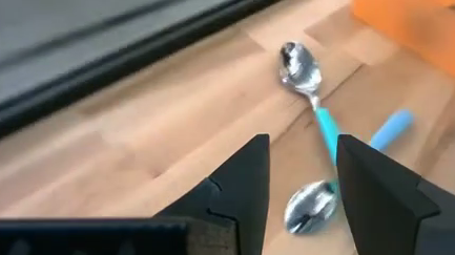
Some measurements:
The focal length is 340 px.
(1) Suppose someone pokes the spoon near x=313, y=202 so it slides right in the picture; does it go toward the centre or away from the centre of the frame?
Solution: away from the centre
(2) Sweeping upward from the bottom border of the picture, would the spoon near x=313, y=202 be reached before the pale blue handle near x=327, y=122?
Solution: yes
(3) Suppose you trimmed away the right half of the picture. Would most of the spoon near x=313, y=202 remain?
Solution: no
